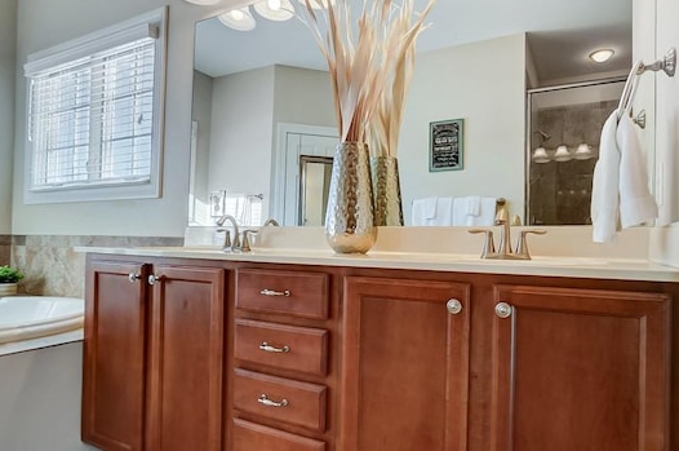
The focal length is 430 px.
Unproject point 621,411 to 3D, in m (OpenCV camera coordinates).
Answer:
(0.61, 0.40, 0.88)

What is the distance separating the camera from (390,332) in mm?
1151

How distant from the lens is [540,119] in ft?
4.95

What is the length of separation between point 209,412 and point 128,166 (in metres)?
1.69

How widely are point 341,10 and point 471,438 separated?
1682mm

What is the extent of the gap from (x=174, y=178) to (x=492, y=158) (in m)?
1.69

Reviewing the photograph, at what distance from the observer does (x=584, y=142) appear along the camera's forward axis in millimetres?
1451

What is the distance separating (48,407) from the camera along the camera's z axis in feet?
5.96

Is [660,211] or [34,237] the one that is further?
[34,237]

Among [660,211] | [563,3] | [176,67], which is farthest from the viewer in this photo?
[176,67]

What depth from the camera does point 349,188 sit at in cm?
153

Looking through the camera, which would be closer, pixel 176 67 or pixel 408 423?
pixel 408 423

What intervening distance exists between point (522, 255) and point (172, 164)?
1.90 metres

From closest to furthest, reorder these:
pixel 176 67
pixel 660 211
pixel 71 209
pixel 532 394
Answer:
pixel 532 394, pixel 660 211, pixel 176 67, pixel 71 209

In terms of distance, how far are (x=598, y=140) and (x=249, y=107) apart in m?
1.56

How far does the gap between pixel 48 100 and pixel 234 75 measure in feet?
5.41

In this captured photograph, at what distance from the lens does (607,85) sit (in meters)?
1.43

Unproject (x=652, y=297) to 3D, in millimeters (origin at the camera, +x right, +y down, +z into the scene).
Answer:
(656, 152, 859)

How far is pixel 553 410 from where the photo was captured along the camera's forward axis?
95cm

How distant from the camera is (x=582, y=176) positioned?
4.75 feet

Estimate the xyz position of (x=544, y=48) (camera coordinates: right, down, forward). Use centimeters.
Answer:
(75, -64, 154)

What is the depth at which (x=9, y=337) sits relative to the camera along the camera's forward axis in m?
1.77

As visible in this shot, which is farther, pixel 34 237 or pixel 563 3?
pixel 34 237
